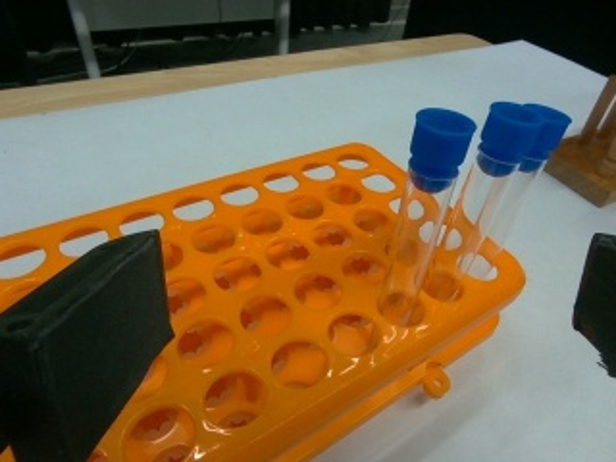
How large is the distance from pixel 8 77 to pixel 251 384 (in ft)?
5.636

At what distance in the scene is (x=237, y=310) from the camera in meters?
0.151

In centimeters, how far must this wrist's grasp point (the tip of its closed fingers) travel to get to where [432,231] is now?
3.1

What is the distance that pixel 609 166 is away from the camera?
295mm

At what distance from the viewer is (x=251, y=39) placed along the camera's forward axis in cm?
217.2

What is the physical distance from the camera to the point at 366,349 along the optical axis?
0.146 meters

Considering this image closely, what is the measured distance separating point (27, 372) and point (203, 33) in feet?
7.541

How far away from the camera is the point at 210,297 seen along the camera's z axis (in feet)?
0.507

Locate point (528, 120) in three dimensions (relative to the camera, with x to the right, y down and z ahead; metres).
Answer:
(0.068, -0.034, 0.124)

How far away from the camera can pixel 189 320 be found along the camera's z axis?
14.7cm

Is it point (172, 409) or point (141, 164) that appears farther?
point (141, 164)

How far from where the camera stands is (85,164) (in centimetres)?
28.8

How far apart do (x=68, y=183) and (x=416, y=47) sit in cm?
49.1

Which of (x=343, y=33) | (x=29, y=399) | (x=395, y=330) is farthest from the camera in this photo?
(x=343, y=33)

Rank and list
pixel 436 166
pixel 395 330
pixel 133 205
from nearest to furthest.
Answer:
1. pixel 436 166
2. pixel 395 330
3. pixel 133 205

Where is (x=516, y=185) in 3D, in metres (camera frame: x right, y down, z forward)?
(0.077, -0.017, 0.149)

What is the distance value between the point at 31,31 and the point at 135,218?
202.5 centimetres

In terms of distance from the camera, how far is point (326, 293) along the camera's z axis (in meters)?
0.167

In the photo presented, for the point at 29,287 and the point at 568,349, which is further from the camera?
the point at 568,349

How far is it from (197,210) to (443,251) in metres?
0.116

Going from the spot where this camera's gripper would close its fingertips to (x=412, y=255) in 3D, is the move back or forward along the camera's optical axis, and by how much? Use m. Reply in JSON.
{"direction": "forward", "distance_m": 0.025}

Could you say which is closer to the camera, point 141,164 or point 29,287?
point 29,287

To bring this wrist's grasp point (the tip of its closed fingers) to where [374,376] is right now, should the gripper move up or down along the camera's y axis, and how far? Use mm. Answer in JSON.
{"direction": "down", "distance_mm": 40}

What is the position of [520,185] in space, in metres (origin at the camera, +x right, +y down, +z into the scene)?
(0.079, -0.017, 0.150)

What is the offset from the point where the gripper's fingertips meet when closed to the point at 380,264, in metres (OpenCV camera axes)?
(0.015, 0.007, 0.063)

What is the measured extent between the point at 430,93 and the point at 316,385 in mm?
366

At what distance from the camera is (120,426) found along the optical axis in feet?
0.396
